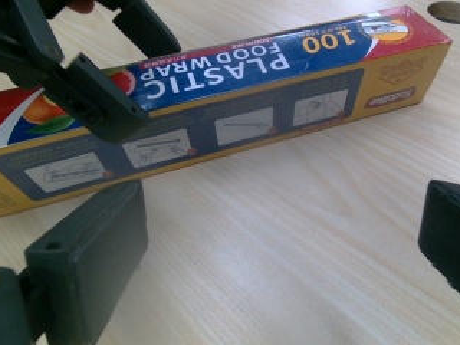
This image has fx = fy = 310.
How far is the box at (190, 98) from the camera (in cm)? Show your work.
Actual span ≈ 6.6 cm
Edge pixels: (178, 53), (206, 159)
Span in pixels = sqrt((206 - 178)^2 + (159 - 53)^2) = 110 px
Distance = focal length * actual span / span in pixels = 310 * 6.6 / 110 = 18.6 cm
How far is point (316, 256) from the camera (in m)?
0.17
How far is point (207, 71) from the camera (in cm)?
17.9
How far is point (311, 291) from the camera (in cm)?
15.5
